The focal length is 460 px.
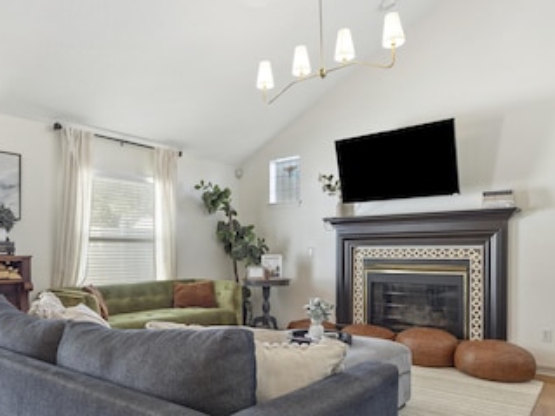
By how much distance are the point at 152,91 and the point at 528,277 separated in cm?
408

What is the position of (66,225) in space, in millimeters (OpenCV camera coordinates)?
(-2176, 186, 4448)

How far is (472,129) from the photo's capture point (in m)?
4.99

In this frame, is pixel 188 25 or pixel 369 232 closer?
pixel 188 25

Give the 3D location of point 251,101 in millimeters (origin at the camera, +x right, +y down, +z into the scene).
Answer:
(-352, -1216, 5538)

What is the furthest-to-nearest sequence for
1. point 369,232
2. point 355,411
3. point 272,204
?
point 272,204
point 369,232
point 355,411

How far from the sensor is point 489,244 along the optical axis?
15.3 ft

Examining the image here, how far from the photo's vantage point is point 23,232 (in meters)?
4.18

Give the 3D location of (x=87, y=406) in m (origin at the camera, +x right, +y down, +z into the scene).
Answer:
(-0.56, 0.58, 1.23)

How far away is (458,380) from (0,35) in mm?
4624

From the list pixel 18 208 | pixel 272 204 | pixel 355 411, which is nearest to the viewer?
pixel 355 411

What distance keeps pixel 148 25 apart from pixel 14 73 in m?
1.22

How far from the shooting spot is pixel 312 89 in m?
5.88

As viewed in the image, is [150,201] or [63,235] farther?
[150,201]

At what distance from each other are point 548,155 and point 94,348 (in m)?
4.47

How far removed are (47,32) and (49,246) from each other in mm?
2015

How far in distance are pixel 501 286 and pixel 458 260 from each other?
0.46 metres

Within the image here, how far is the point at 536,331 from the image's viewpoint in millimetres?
4443

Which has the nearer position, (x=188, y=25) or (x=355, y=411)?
(x=355, y=411)

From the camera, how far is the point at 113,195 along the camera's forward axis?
16.8 ft

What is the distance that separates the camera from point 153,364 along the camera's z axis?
1.26 m

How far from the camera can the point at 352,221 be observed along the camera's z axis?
17.8ft

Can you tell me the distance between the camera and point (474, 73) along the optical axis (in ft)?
16.6
